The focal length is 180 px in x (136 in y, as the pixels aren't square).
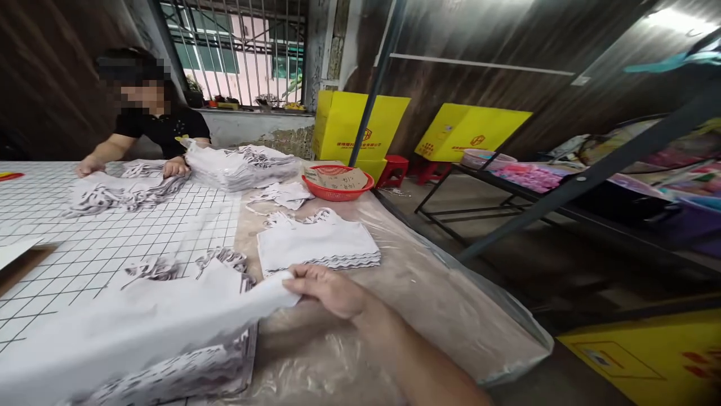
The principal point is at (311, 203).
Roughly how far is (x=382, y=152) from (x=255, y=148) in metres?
1.32

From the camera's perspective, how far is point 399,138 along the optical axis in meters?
2.25

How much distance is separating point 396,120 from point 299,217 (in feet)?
5.15

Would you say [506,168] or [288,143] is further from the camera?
[288,143]

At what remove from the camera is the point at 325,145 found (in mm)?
1583

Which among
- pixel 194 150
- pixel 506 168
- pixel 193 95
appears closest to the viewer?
pixel 194 150

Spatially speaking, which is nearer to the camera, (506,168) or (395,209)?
(395,209)

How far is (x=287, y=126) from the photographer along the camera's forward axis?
1.86 metres

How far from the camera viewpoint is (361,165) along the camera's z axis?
68.30 inches

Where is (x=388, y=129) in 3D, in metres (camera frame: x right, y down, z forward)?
(0.691, -0.876, 1.603)

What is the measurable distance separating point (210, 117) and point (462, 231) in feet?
8.72

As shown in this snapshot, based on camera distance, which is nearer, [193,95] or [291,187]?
[291,187]

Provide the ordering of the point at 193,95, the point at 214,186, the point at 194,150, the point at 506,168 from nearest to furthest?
1. the point at 194,150
2. the point at 214,186
3. the point at 506,168
4. the point at 193,95

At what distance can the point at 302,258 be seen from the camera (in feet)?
1.44

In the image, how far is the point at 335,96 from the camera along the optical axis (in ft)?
4.32

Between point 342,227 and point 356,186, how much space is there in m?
0.37

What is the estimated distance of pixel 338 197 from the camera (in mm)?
777

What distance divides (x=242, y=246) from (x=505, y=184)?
1615 mm

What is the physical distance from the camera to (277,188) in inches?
30.30

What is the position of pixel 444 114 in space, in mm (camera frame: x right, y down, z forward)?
(1333, -1189, 1799)

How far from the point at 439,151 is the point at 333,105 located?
1.47 meters

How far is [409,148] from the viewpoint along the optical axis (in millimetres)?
2318

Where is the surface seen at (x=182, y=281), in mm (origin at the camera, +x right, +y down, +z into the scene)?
(-264, 213, 367)
